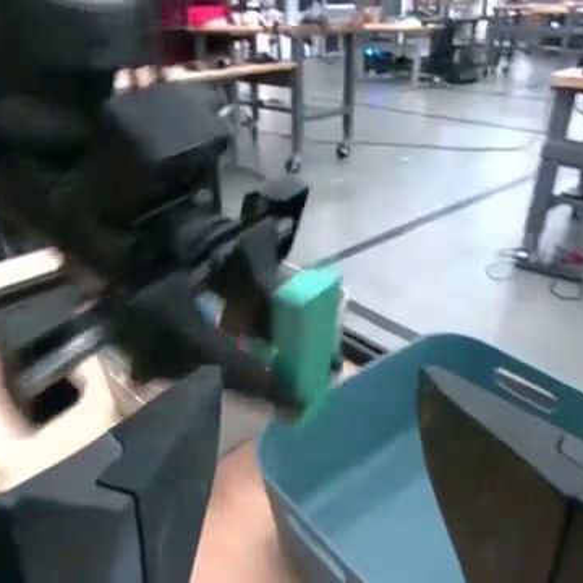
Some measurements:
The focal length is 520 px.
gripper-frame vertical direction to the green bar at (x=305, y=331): down
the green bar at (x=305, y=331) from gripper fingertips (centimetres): 9.1
